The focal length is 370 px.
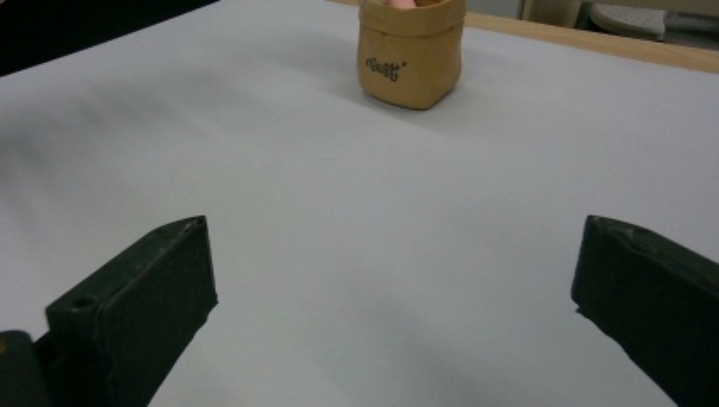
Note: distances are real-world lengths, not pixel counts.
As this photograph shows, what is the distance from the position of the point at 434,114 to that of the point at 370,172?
0.265 ft

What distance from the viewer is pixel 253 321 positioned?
0.17 metres

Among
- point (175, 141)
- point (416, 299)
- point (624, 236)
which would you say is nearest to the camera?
point (624, 236)

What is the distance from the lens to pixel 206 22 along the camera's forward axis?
0.52m

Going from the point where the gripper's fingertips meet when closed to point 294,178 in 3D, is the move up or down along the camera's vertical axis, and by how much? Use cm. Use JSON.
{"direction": "up", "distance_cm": 2.3}

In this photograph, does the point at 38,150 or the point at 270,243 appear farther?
the point at 38,150

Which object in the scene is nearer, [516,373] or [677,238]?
[516,373]

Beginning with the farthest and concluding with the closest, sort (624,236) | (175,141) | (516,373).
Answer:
(175,141), (516,373), (624,236)

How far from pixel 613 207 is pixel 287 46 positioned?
357 millimetres

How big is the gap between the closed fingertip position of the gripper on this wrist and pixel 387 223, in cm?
9.8

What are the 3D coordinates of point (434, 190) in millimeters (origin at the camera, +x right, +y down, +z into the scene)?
(46, -7, 224)

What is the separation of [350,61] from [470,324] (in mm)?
290

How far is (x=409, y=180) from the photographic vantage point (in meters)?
0.23

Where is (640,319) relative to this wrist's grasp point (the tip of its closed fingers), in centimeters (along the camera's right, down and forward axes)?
(4.4, 1.5, -4.4)

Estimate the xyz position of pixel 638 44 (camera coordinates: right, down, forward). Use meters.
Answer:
(0.271, -0.153, 0.355)

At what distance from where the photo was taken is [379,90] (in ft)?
0.96

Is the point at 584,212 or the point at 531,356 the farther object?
the point at 584,212

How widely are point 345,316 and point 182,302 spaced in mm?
106

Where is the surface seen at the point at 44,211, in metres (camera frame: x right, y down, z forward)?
(-0.217, 0.006, 0.253)

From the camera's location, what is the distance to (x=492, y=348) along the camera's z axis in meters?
0.15

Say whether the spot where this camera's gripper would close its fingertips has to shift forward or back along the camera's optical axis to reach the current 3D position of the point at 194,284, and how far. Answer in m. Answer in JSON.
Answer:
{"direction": "back", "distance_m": 0.033}

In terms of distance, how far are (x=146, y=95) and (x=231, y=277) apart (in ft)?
0.88

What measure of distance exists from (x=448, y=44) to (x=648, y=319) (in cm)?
23.6

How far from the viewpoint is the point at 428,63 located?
26.3 cm

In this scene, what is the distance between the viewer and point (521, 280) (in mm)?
174

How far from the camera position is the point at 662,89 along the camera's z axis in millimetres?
276

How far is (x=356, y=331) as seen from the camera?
0.17 metres
